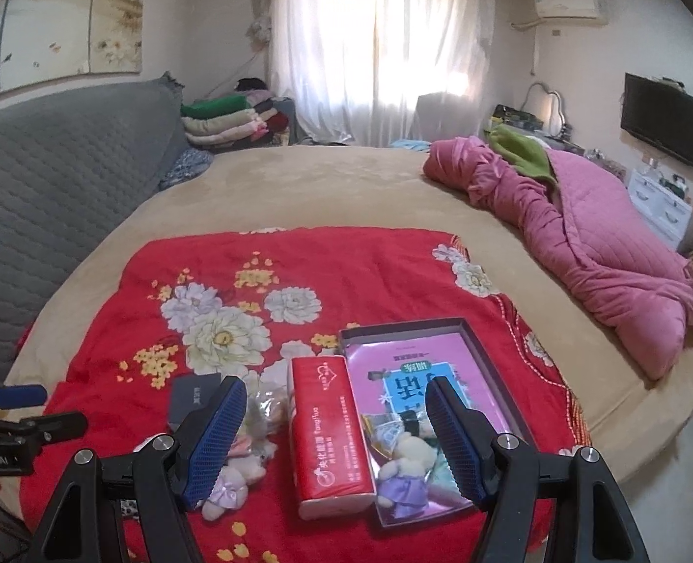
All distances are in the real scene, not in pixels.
Straight-line distance, the spot at (296, 169) to the spot at (219, 180): 0.35 meters.
The distance from the camera to the spot at (280, 473) is 0.31 meters.
The camera's distance to the spot at (340, 258) comes out to 0.69 meters.
The camera's distance to the spot at (241, 64) comes out to 2.10 meters.
